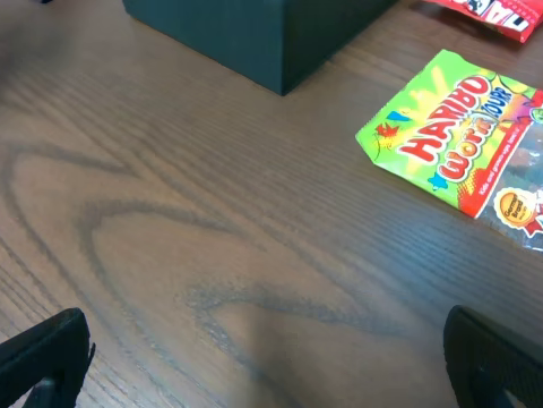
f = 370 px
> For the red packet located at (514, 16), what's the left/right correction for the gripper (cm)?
It comes to 21.7 centimetres to the right.
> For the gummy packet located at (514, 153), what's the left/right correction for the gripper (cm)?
It comes to 15.9 centimetres to the right.
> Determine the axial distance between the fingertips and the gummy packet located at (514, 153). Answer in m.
0.150 metres forward.
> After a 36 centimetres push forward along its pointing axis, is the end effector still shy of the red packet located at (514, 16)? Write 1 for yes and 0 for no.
0
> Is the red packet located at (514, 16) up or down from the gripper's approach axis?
Shift up.
